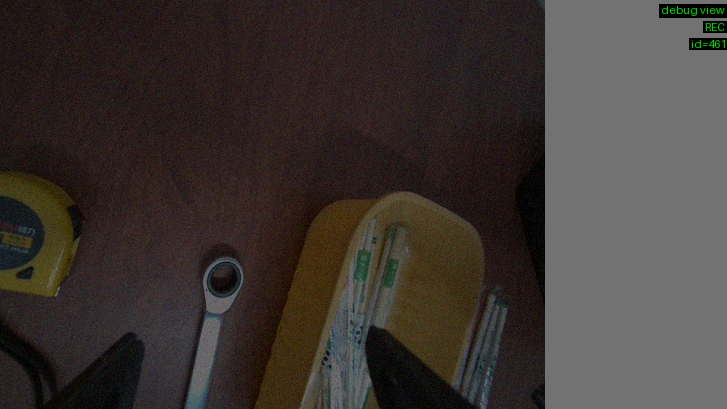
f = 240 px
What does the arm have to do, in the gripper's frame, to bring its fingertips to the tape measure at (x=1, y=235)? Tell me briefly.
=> You'd move 124 millimetres to the left, 23 millimetres up and 32 millimetres forward.
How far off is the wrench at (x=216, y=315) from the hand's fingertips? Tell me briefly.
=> The gap is 98 millimetres.
